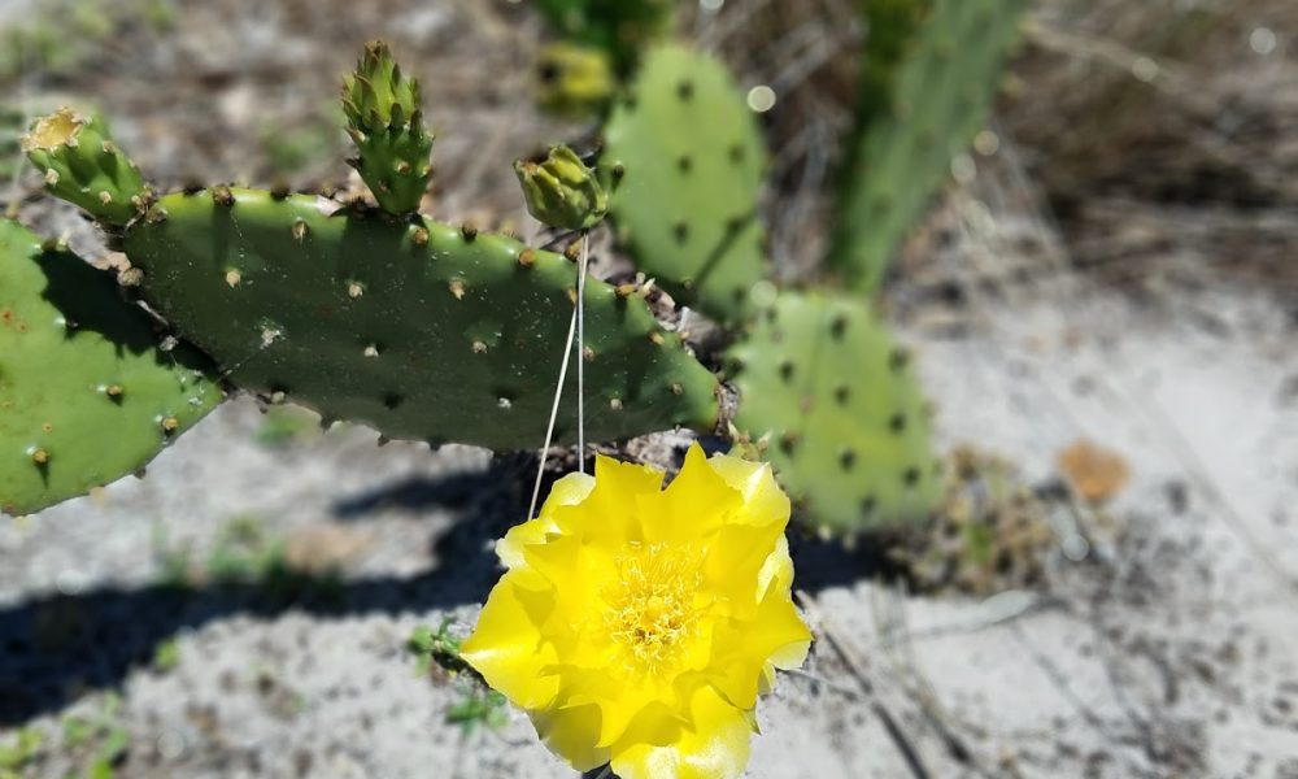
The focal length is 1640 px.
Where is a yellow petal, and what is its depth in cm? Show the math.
Position in the image: (512, 647)
Opposite edges: (496, 584), (530, 708)
Apparent size = √((530 − 496)² + (708 − 584)²) = 129 px
True size ≈ 2.5 cm
Depth = focal length × true size / apparent size = 1640 × 2.5 / 129 = 31.8 cm
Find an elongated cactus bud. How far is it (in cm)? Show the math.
Position in the image: (387, 130)
Opposite edges: (369, 44), (405, 213)
Apparent size = √((405 − 369)² + (213 − 44)²) = 173 px
True size ≈ 3.4 cm
Depth = focal length × true size / apparent size = 1640 × 3.4 / 173 = 32.2 cm
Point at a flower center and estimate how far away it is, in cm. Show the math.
Position in the image: (652, 605)
Opposite edges: (643, 674), (660, 544)
Apparent size = √((660 − 643)² + (674 − 544)²) = 131 px
True size ≈ 2.6 cm
Depth = focal length × true size / apparent size = 1640 × 2.6 / 131 = 32.5 cm
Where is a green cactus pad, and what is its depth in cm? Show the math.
Position in the image: (405, 323)
Opposite edges: (125, 246), (711, 401)
Apparent size = √((711 − 125)² + (401 − 246)²) = 606 px
True size ≈ 13.0 cm
Depth = focal length × true size / apparent size = 1640 × 13.0 / 606 = 35.2 cm
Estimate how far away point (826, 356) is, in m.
0.434
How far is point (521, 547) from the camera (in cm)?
32.5
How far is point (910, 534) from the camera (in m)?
0.464
